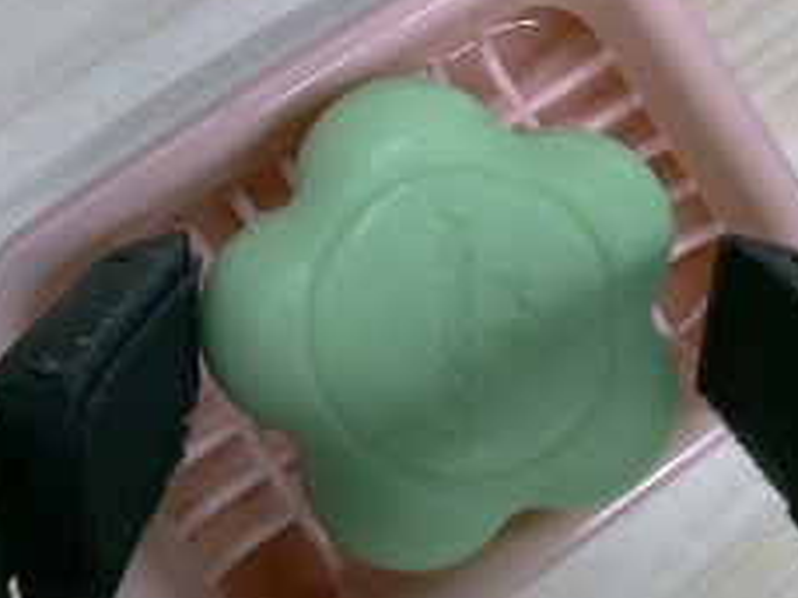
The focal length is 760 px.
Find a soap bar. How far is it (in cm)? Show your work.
Pixel: (428, 333)
Opposite edges: (320, 123), (598, 501)
Size in the image = sqrt((598 - 320)^2 + (501 - 123)^2) = 469 px
Actual size ≈ 6.0 cm
Depth = focal length * actual size / size in the image = 760 * 6.0 / 469 = 9.7 cm
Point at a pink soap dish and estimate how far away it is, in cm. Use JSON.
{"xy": [547, 22], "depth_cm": 13.5}
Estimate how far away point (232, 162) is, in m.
0.117
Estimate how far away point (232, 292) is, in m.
0.095
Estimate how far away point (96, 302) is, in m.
0.077
